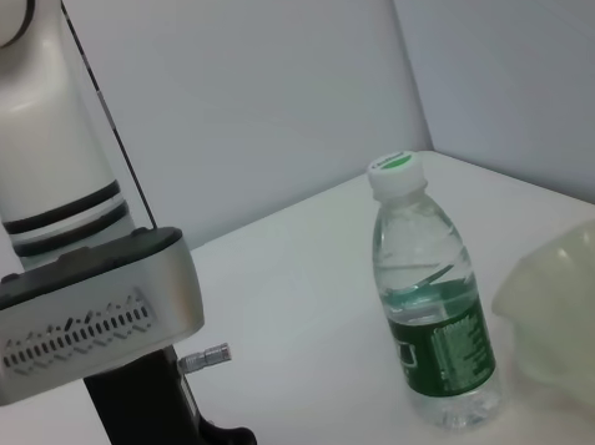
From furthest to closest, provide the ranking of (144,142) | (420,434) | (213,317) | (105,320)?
(144,142) → (213,317) → (420,434) → (105,320)

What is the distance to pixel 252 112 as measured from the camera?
89.9cm

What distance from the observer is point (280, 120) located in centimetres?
91.3

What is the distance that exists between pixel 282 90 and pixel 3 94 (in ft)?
1.823

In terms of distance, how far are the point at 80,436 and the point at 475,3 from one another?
548 mm

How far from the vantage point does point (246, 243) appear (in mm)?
871

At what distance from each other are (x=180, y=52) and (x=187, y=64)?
0.015m

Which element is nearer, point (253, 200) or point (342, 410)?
point (342, 410)

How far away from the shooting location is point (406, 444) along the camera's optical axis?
49.5cm

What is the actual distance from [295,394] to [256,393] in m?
0.035

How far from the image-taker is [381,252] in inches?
18.16

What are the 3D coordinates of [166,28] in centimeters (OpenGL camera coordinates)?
(-14.6, 21.7, -83.8)

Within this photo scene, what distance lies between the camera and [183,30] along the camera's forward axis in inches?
33.27

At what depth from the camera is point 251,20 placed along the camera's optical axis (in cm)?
86.5

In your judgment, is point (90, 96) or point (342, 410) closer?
point (342, 410)

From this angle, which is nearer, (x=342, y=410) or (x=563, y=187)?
(x=342, y=410)

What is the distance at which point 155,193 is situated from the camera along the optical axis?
2.923 ft

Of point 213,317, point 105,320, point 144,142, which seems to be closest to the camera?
point 105,320

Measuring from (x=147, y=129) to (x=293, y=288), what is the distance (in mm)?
275

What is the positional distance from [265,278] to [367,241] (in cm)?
11.2

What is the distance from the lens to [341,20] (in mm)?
898

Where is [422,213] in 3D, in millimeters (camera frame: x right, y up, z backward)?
(74, 5, -449)

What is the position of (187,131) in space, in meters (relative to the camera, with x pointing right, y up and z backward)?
(-0.129, 0.107, -0.882)
